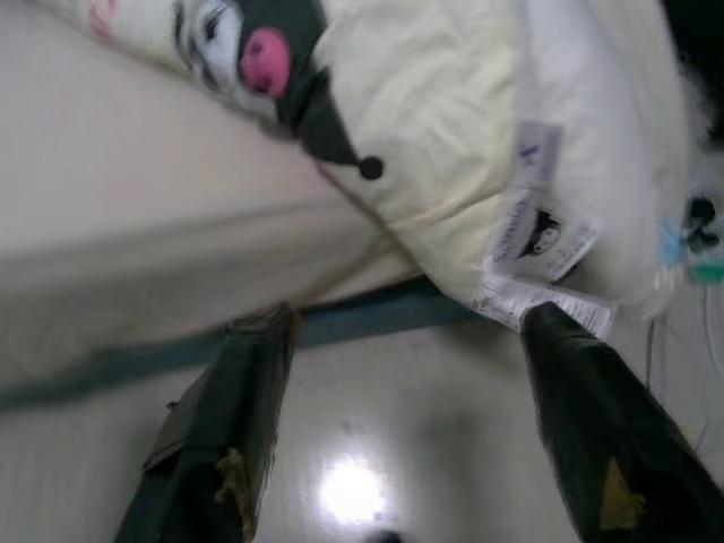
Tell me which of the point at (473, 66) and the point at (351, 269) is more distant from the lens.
point at (351, 269)

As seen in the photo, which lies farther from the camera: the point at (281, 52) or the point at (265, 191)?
point at (265, 191)

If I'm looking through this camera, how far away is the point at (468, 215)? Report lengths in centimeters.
28.5

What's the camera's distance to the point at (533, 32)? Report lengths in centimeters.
26.7

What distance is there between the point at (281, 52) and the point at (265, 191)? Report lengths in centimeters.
10.9

